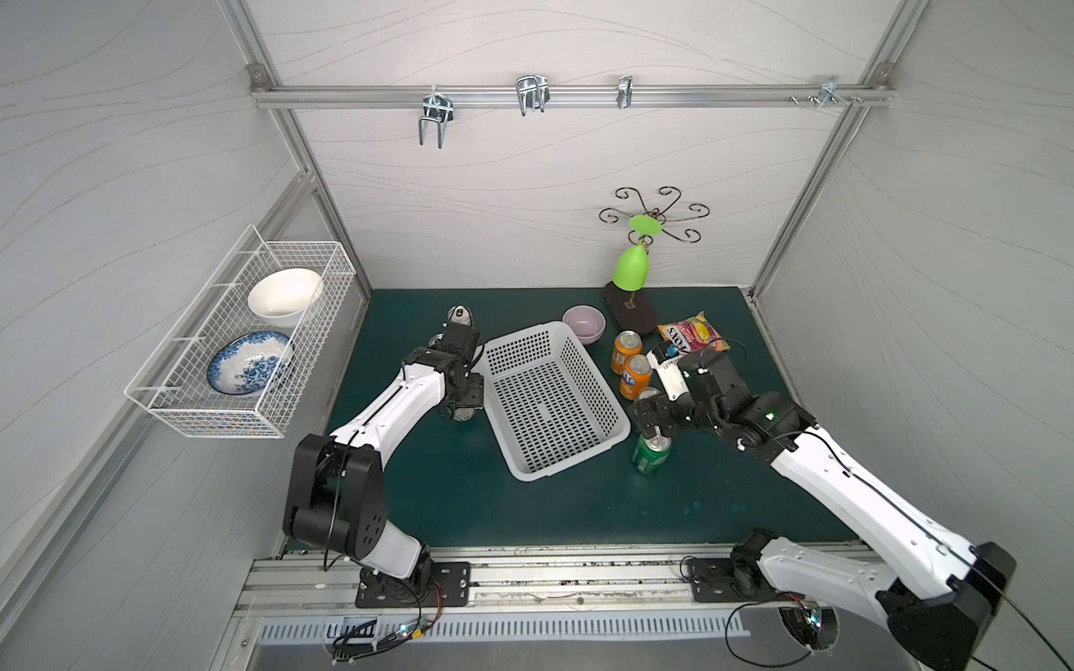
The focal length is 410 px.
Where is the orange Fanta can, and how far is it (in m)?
(626, 343), 0.993 m
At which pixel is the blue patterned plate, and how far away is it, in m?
(244, 364), 0.663 m
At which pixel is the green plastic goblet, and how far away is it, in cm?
(629, 274), 100.6 cm
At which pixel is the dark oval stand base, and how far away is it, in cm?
(630, 311), 118.6 cm
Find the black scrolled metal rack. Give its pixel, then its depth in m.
(650, 222), 0.951 m
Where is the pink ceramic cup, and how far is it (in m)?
(589, 323), 1.130 m
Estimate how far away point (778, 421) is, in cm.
50.5
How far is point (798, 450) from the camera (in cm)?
48.0
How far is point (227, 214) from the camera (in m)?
0.721
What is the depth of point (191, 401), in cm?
61.0
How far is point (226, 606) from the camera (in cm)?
72.2
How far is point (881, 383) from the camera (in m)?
0.812
